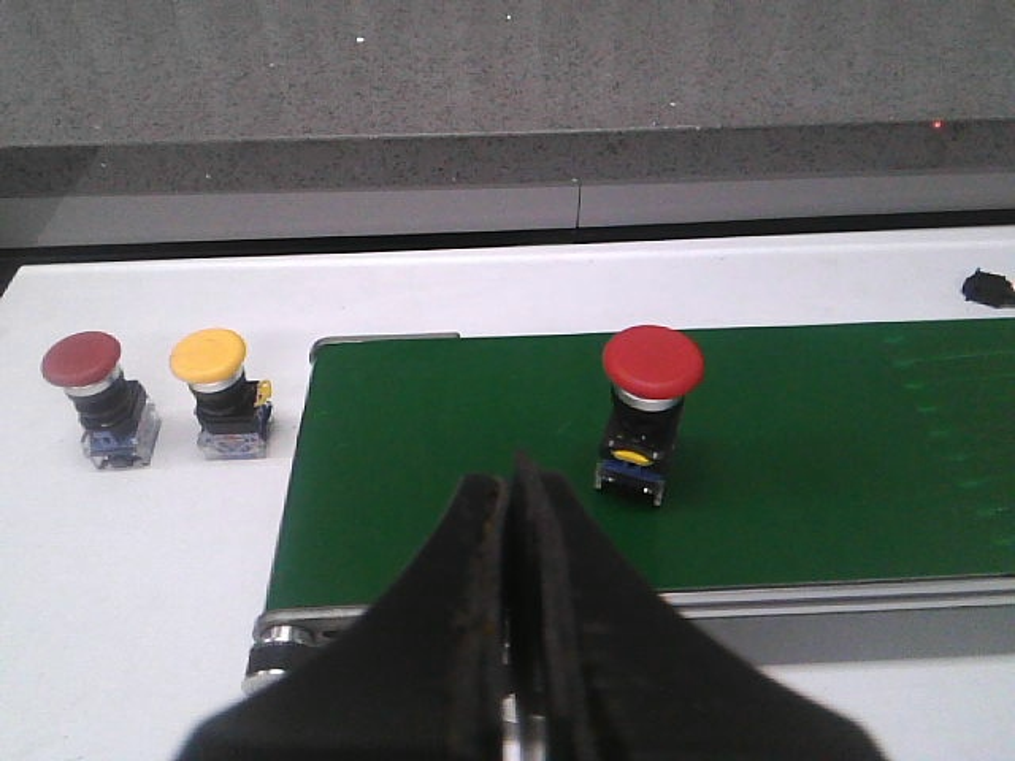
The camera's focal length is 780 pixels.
true width of the red button @ 651,360 - 3.9 cm
width of the yellow button @ 210,355 - 3.6 cm
closer to camera (the red button @ 651,360 vs the yellow button @ 210,355) - the red button
Euclidean the red button @ 651,360–the yellow button @ 210,355 - 22.9 cm
